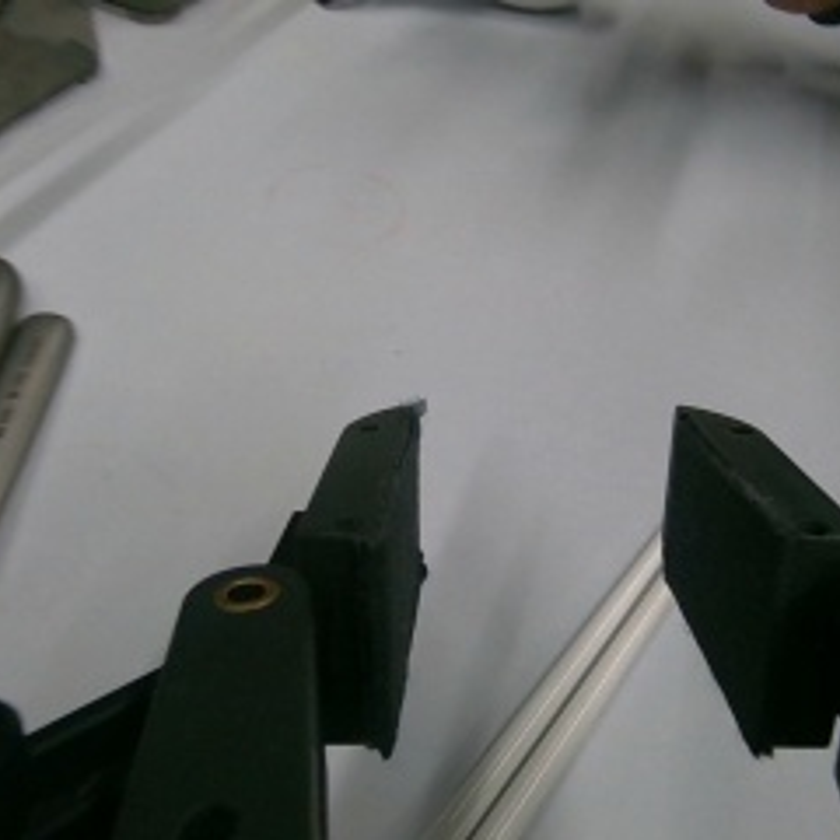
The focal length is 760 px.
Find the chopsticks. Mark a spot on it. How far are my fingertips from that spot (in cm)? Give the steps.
Where the fingertips would meet: at (544, 470), depth ≈ 11.4 cm
Chopsticks: at (561, 698), depth ≈ 14.4 cm
Forward = object depth − fingertip depth = 14.4 − 11.4 = 3.0 cm
Right of the fingertips ≈ 0.6 cm
Down from the fingertips ≈ 4.5 cm
Total distance = √(forward² + right² + down²) = √(3.0² + 0.6² + 4.5²) = 5.4 cm
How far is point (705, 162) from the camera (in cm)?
28.2
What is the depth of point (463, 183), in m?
0.247
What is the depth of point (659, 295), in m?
0.228
